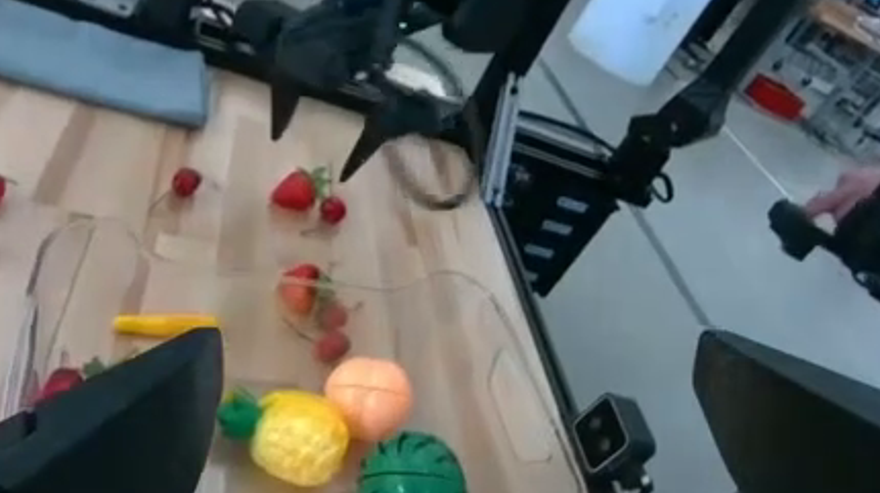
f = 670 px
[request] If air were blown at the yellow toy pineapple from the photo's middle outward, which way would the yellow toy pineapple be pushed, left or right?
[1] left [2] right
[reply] 1
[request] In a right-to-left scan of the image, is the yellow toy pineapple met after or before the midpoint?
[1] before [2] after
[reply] 2
